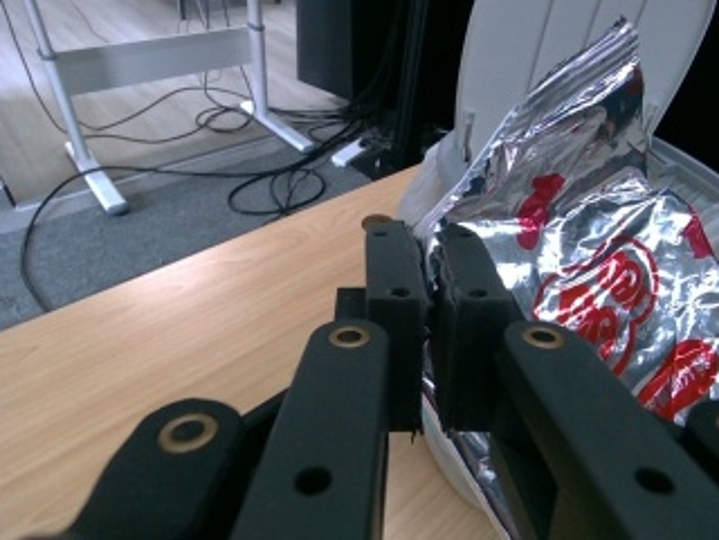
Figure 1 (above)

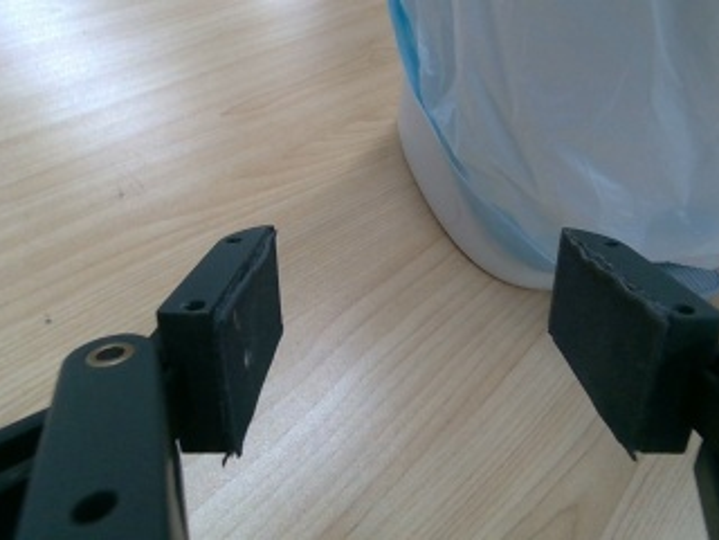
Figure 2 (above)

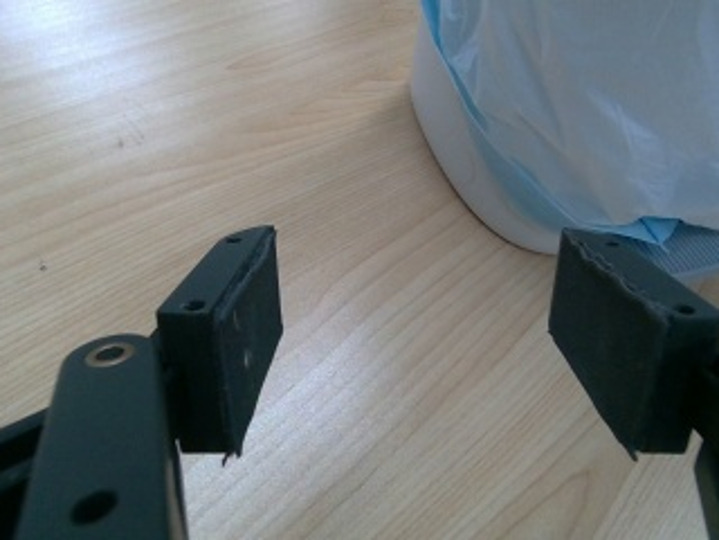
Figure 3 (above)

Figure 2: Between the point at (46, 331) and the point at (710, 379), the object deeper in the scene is the point at (46, 331).
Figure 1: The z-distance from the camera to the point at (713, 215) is 305 millimetres.
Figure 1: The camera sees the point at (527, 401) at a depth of 65 millimetres.
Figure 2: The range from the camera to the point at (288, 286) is 246 millimetres.
